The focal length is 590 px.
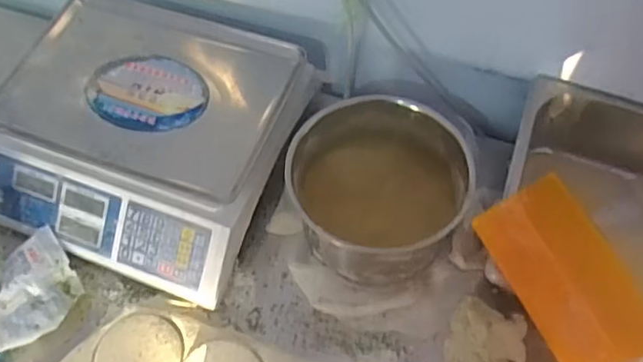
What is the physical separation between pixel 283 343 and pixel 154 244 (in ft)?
0.622

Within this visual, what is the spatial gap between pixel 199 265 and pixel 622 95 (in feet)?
1.782

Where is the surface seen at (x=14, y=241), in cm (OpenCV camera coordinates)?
(-36.3, 7.2, 69.0)

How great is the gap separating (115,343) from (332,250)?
10.51 inches

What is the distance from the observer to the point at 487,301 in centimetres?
67.4

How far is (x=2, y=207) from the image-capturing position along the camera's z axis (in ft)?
2.257

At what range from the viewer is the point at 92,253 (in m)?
0.689

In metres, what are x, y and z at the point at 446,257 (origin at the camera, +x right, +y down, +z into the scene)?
(0.143, 0.088, 0.690)

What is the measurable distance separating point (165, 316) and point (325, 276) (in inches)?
7.38

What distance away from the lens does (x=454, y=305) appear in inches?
26.56

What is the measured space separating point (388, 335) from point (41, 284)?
1.311ft

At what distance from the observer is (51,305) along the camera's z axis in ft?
2.185

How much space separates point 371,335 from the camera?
26.08 inches

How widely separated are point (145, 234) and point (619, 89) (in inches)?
23.35

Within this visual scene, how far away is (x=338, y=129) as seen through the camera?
722 mm

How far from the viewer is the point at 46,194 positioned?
0.698 m

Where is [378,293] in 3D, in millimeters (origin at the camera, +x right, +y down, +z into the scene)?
(64, 129, 679)

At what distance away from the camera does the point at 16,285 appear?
671 millimetres
